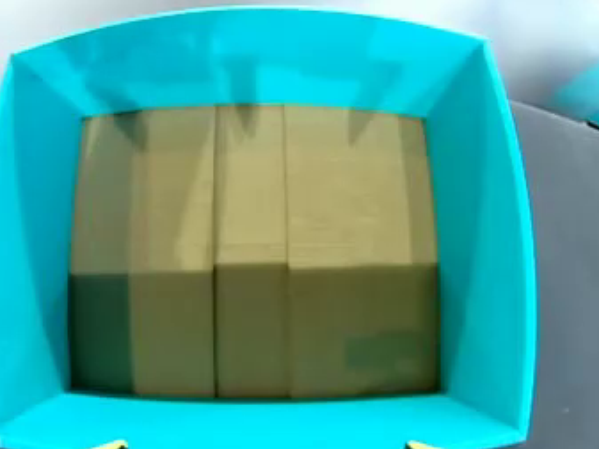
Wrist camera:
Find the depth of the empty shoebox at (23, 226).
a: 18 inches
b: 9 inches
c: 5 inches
b

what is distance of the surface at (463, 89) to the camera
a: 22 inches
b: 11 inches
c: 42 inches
b

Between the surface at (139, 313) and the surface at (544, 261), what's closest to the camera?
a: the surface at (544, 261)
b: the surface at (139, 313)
b

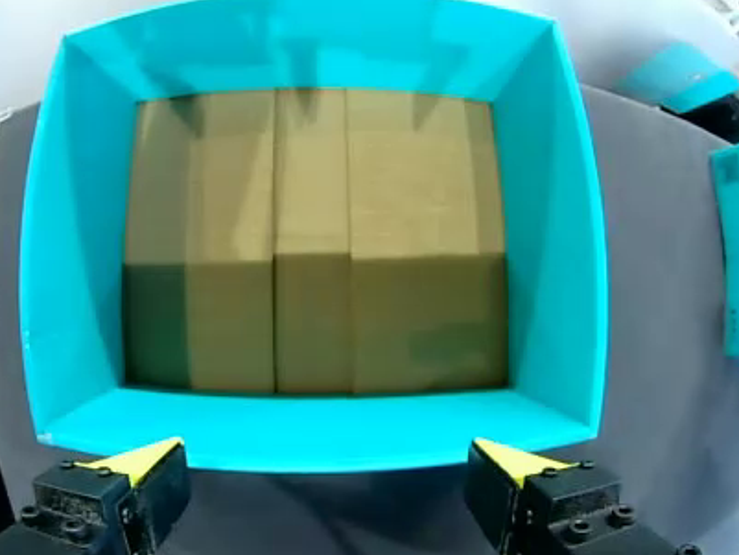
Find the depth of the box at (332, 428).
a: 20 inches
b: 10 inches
b

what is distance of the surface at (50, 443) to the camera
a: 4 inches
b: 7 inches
b

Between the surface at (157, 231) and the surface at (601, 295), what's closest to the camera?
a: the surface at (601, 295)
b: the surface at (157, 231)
a

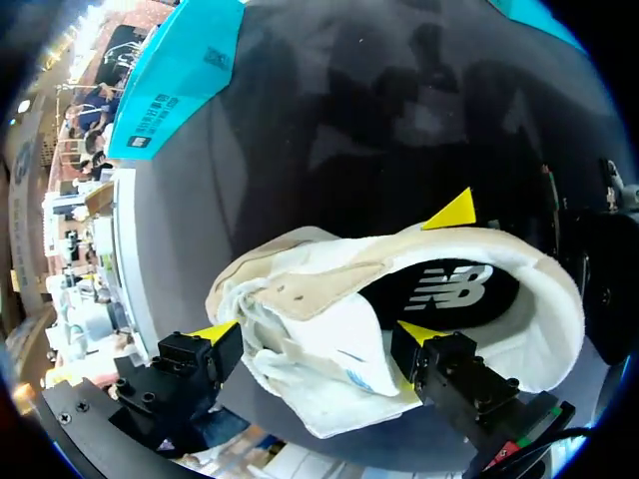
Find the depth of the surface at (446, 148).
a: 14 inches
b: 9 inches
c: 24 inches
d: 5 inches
d

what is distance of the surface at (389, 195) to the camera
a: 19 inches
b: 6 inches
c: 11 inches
b

